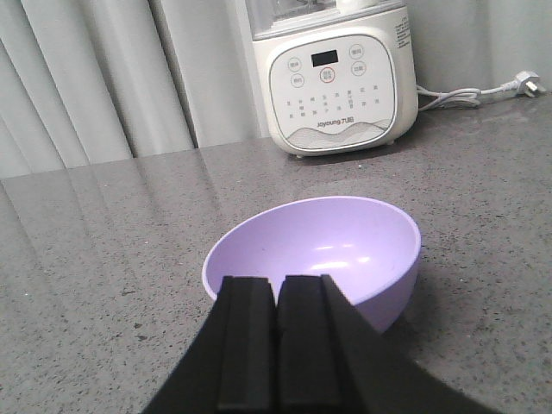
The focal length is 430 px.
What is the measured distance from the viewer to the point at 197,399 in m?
0.068

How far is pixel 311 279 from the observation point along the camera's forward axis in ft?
0.354

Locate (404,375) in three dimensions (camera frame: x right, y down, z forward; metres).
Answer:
(0.021, 0.030, 0.070)

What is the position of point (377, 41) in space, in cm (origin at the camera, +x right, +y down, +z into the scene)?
(11.3, -16.9, 48.1)

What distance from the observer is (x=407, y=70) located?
518mm

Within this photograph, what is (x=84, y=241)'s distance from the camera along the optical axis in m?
0.502

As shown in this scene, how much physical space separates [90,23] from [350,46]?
510 millimetres

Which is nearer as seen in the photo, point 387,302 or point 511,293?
point 387,302

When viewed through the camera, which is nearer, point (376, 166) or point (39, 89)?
point (376, 166)

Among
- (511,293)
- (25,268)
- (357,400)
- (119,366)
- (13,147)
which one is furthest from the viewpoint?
(13,147)

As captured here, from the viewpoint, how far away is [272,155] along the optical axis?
0.642 metres

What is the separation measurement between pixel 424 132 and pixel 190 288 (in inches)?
15.15

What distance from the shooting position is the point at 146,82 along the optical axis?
29.78 inches

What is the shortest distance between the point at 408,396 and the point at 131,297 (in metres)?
0.338

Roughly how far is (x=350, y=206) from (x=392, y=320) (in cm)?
9.4

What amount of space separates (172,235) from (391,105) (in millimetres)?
291

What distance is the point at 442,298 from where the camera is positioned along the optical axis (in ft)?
0.908

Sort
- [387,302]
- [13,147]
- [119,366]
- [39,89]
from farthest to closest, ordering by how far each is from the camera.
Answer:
[13,147]
[39,89]
[119,366]
[387,302]

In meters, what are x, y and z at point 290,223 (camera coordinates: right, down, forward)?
(0.011, 0.023, 0.319)

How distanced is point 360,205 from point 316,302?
0.696 ft

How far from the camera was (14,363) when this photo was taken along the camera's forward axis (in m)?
0.320

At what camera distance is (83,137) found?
82.8cm

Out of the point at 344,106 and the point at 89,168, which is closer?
the point at 344,106
